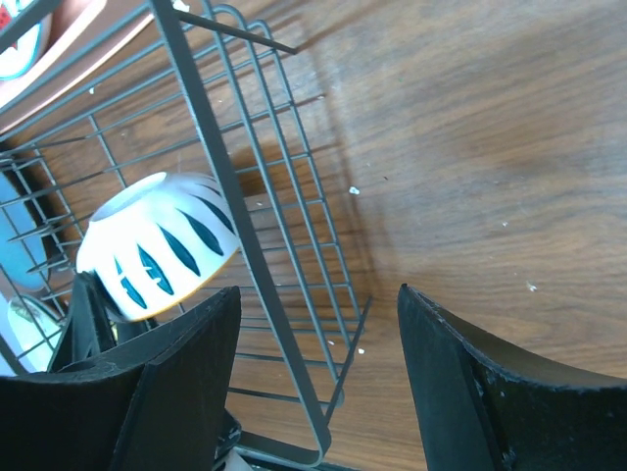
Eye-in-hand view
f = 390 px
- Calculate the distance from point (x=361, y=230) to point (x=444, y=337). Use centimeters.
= 17.8
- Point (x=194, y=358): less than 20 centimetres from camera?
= yes
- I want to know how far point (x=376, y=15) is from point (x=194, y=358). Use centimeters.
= 19.3
